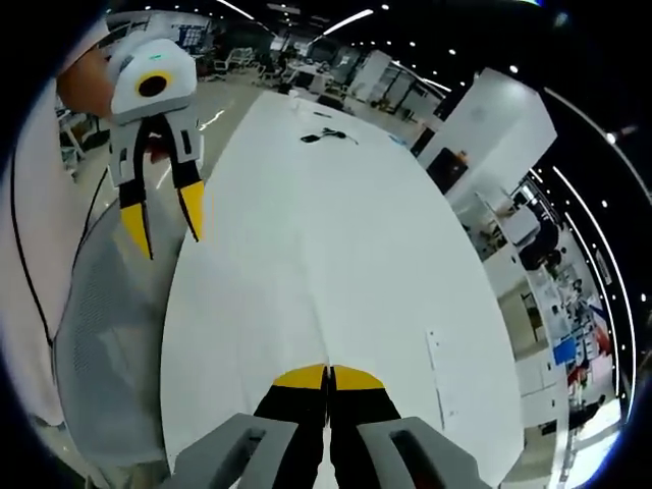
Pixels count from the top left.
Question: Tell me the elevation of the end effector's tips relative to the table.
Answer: To bring its tips level with the table, the hand must descend 0.247m.

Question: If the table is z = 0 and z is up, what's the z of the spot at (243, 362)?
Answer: Measured up from the table, the spot at (243, 362) is at 0.000m.

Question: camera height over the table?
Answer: The lens's height over the table is 0.369m.

